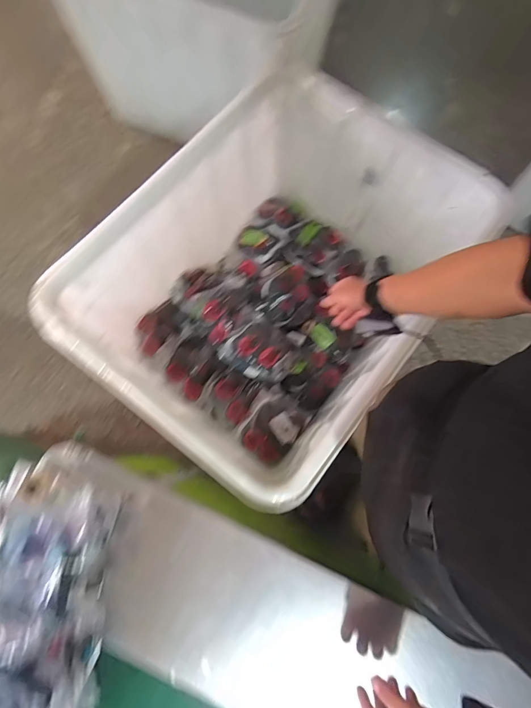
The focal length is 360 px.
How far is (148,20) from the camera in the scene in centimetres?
118.3

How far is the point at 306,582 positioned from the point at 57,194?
188.8 centimetres

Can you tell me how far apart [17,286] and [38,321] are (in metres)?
0.84

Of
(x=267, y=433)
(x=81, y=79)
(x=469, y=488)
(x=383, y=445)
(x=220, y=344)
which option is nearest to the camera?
(x=469, y=488)

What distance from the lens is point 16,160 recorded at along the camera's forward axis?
1723mm

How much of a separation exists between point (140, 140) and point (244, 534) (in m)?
1.75

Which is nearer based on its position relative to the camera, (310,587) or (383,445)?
(383,445)

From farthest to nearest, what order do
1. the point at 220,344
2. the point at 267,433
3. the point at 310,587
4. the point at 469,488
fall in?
1. the point at 220,344
2. the point at 267,433
3. the point at 310,587
4. the point at 469,488

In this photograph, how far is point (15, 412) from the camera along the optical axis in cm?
140.8

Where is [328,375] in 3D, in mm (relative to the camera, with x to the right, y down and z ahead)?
(211, 73, 1214)

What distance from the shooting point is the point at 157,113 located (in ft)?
5.02

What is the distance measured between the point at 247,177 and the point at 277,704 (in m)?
1.29

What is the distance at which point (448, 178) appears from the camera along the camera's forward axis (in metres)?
0.96

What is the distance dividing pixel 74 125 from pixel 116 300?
46.68 inches

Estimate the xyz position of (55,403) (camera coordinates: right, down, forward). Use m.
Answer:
(-0.815, 0.190, 1.415)

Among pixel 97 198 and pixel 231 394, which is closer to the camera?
pixel 231 394

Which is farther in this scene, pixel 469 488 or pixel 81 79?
pixel 81 79

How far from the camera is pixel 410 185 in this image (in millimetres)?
1032

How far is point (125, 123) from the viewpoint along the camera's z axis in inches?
64.52

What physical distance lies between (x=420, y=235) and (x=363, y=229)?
18.8 cm

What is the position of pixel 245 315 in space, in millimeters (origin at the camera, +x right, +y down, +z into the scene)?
(-64, -122, 1164)

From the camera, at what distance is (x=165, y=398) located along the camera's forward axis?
2.712ft

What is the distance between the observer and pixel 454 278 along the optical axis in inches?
17.52
